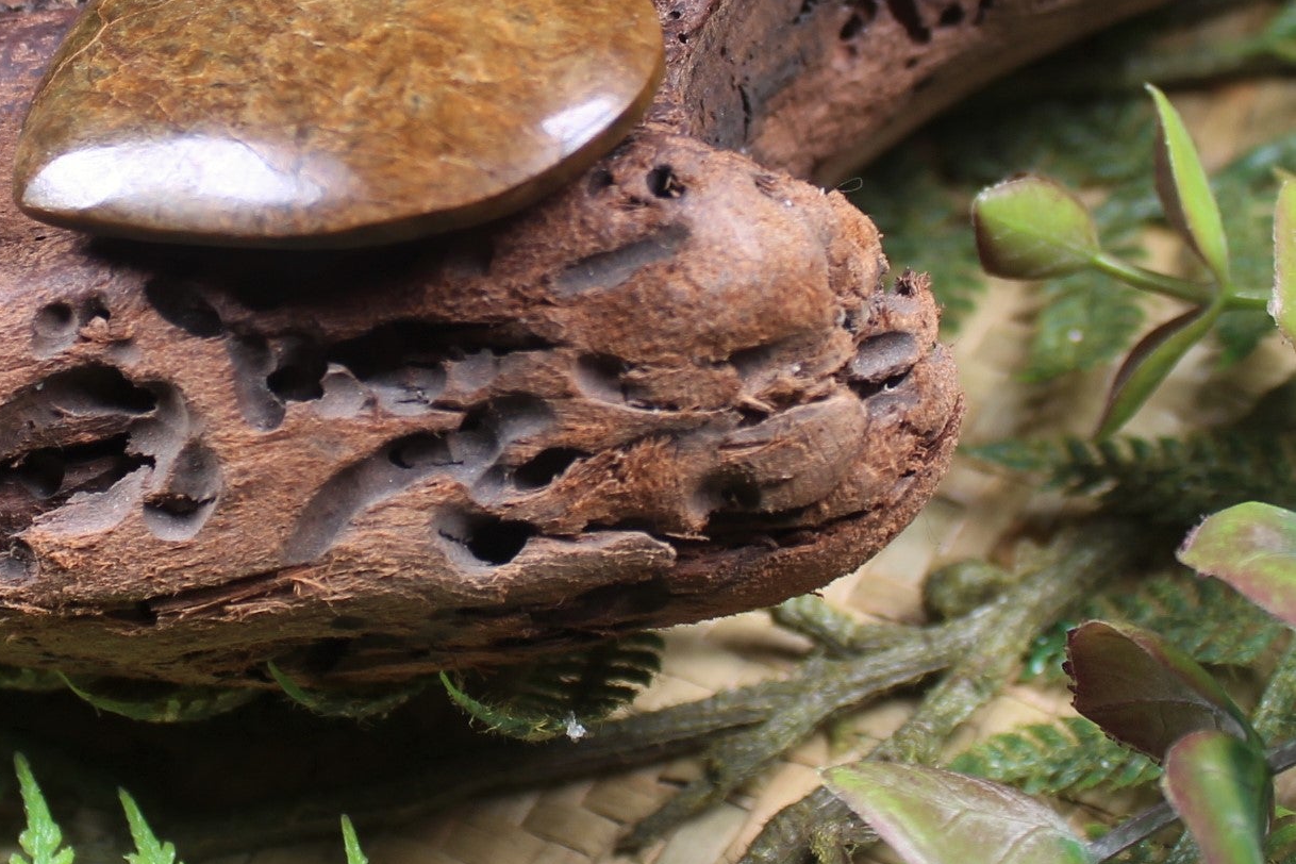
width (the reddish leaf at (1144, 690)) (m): 0.007
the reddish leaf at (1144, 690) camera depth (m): 0.175
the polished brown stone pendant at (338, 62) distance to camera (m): 0.178
